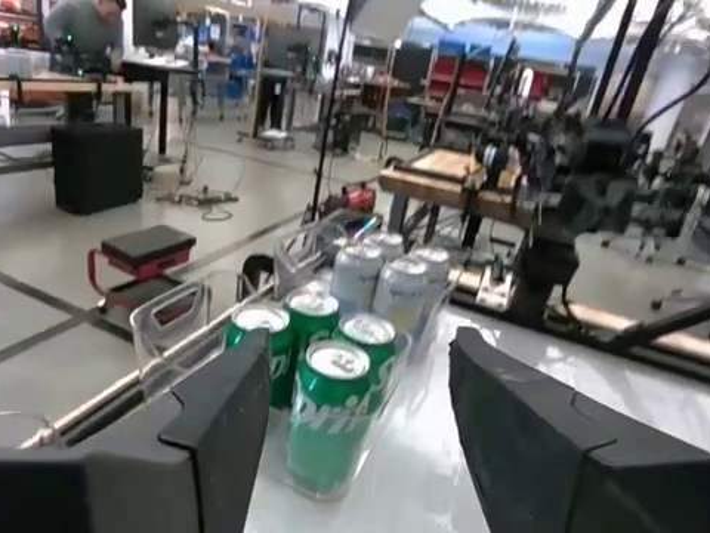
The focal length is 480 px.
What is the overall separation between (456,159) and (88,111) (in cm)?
295.4

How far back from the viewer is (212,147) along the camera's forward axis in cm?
548.7

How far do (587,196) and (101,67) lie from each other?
4154mm

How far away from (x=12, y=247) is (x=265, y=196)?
2.187 metres

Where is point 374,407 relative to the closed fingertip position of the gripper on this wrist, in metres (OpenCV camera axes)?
(0.015, 0.105, 0.317)

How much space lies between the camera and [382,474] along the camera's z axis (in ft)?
1.537

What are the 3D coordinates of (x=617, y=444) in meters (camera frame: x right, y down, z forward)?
(0.032, 0.022, 0.061)

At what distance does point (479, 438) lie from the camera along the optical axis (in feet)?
0.291

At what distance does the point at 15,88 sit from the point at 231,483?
372.7 centimetres

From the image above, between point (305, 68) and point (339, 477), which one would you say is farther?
point (305, 68)

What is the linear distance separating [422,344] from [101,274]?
7.071 ft

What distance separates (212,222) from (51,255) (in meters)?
1.175

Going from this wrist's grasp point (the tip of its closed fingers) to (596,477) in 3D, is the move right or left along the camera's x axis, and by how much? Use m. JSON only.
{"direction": "right", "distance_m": 0.027}

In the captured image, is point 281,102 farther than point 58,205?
Yes

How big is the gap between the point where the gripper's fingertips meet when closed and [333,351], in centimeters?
31.6

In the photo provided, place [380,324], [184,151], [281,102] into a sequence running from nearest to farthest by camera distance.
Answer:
[380,324]
[184,151]
[281,102]

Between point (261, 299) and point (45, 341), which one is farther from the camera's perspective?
point (45, 341)

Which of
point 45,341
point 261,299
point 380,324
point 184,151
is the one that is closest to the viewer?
point 380,324

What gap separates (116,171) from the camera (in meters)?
3.429

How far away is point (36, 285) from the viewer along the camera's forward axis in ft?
7.675

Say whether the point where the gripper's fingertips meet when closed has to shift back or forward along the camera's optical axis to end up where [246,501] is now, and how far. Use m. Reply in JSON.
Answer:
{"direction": "back", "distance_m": 0.028}

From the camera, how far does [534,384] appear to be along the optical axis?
0.260ft

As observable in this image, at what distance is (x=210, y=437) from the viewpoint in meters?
0.062

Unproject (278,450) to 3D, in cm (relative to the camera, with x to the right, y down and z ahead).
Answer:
(-7.6, 18.2, 46.8)

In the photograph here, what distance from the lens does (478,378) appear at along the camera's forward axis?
3.46 inches

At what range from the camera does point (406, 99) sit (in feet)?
17.084

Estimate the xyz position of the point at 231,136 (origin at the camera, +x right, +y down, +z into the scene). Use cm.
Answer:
(-154.1, -160.8, 587.1)
